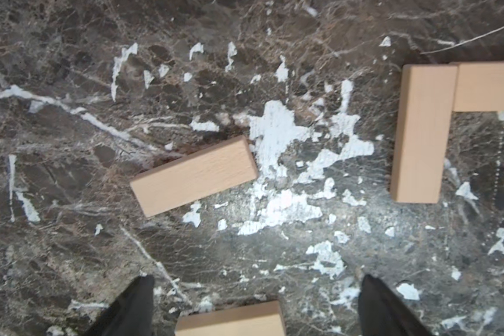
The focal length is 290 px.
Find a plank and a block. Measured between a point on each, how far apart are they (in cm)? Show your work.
Plank: at (428, 82), depth ~ 18.9 cm
Block: at (220, 166), depth ~ 20.8 cm
Offset across the image ~ 14.6 cm
Depth offset = 20.8 - 18.9 = 1.9 cm
Distance = sqrt(offset across the image**2 + depth offset**2) = sqrt(14.6**2 + 1.9**2) = 14.7 cm
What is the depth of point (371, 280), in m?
0.09
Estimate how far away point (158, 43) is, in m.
0.20
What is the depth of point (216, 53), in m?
0.20
